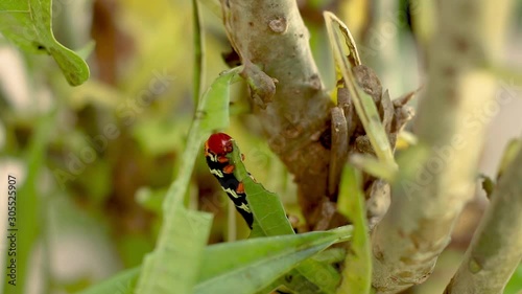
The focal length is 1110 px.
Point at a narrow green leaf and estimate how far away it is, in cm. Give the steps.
Pixel: (181, 219)
Endpoints: (164, 292), (222, 74)
Size in the image = sqrt((222 - 164)^2 + (292 - 74)^2) = 226 px
True size ≈ 10.1 cm
Distance = focal length * true size / size in the image = 1110 * 10.1 / 226 = 49.6 cm
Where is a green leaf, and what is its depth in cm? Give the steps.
Pixel: (357, 91)
Endpoints: (328, 12), (390, 168)
Size in the image = sqrt((390 - 328)^2 + (168 - 12)^2) = 168 px
True size ≈ 8.1 cm
Distance = focal length * true size / size in the image = 1110 * 8.1 / 168 = 53.5 cm
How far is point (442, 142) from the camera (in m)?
0.467
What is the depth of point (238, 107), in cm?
61.8
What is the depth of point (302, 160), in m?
0.625
